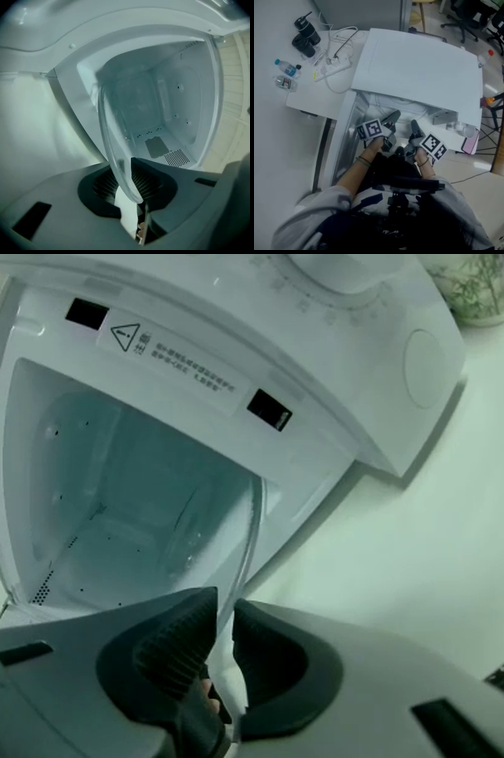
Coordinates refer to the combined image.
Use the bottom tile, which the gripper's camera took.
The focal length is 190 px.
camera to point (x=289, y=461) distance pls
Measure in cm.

11.1 centimeters

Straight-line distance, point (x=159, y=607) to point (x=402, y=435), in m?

0.141 meters

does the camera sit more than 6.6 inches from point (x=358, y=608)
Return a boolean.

False

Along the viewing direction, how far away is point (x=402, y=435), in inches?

3.1 inches

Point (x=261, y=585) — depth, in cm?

18.2 centimeters

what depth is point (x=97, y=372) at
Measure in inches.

2.4 inches

